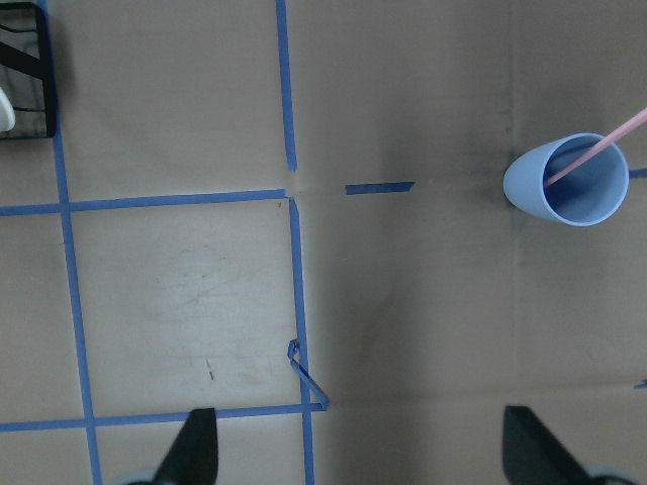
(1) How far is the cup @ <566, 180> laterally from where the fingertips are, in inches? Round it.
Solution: right 9 in
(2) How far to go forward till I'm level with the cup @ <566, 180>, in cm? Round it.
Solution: 33 cm
